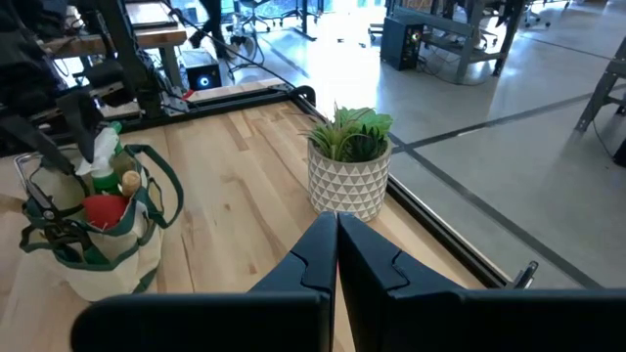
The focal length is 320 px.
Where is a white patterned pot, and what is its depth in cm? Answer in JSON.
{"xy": [346, 184], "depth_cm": 46.6}
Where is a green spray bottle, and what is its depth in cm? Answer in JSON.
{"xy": [108, 147], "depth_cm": 42.7}
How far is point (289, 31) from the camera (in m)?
4.774
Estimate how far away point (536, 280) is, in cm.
142.8
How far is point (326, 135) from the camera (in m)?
0.462
